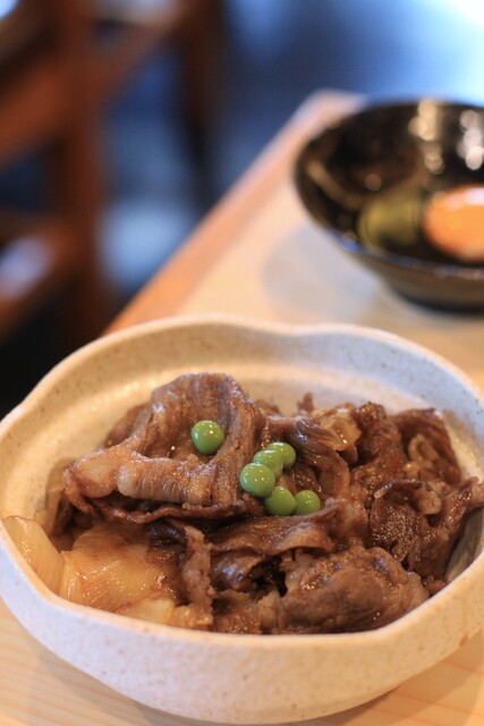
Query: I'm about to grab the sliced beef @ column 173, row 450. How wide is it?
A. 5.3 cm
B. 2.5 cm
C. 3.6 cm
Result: C.
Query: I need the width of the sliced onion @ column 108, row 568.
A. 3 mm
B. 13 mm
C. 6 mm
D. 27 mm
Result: D.
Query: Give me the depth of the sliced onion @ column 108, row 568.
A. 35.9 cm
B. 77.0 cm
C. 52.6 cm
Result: A.
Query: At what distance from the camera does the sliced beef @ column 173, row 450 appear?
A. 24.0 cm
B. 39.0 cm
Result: B.
